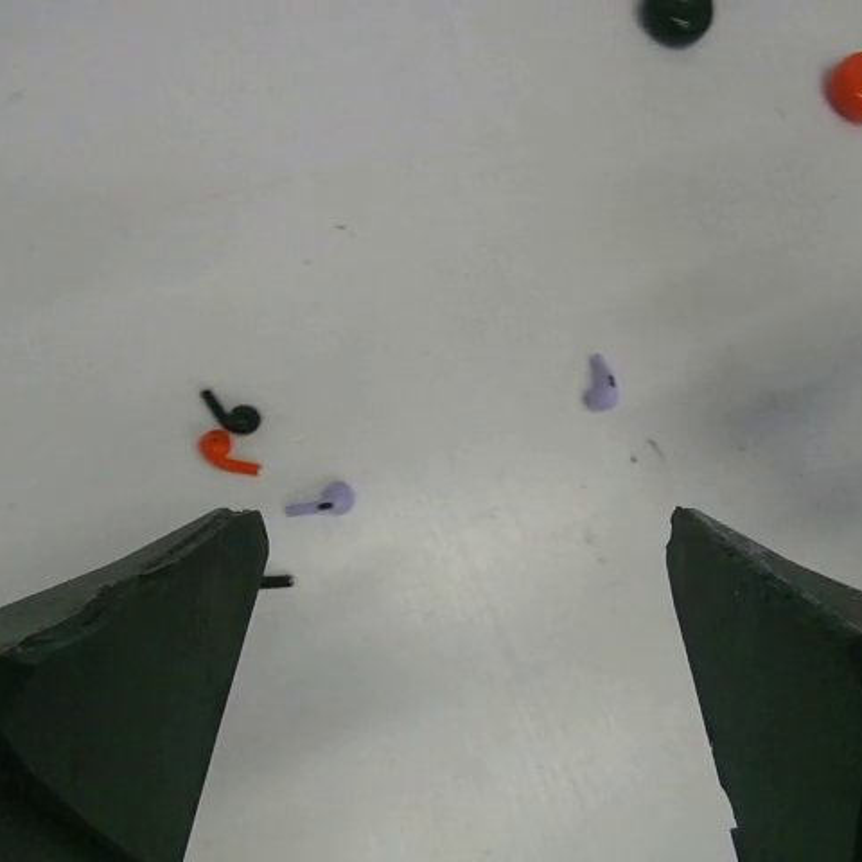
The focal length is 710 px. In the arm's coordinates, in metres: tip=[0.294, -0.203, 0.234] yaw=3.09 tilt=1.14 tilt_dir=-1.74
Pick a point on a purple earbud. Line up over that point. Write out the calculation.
Purple earbud: at (598, 395)
Going straight down, the gripper lands at: (352, 576)
Error right in the image ≈ 0.131 m
Error up in the image ≈ 0.102 m
Image right, in the arm's axes = (cos(yaw), sin(yaw)) = (cos(3.09), sin(3.09)) = (-0.999, 0.052)
Image up, in the arm's axes = (-sin(yaw), cos(yaw)) = (-0.052, -0.999)
Move = error right × image right + error up × image up = 0.131 × (-0.999, 0.052) + 0.102 × (-0.052, -0.999) = (-0.136, -0.095) m
Target = tip + move = (0.294, -0.203) + (-0.136, -0.095) = (0.158, -0.298) m
Length of the move = √((-0.136)² + (-0.095)²) = 0.166 m
Already lined up (within 0.02 m)? 0.166 ≥ 0.02, so no
